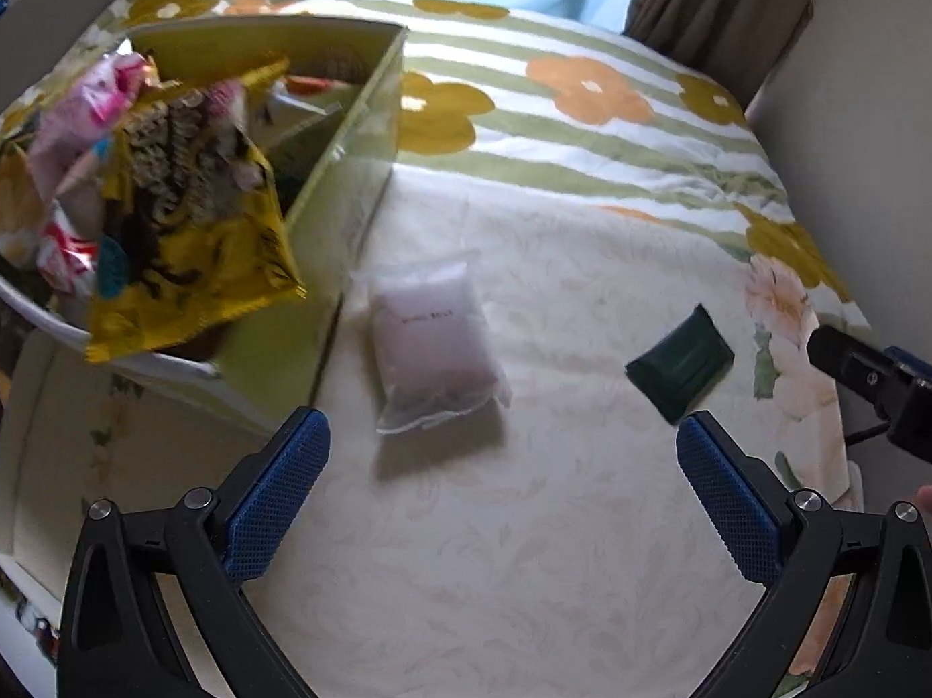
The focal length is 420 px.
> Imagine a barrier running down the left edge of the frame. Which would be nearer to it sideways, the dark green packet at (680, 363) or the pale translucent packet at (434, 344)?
The pale translucent packet
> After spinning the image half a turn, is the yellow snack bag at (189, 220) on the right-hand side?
Yes
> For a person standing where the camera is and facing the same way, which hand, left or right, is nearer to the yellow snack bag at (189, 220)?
Left
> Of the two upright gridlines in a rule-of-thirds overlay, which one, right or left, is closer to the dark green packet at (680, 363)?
Right
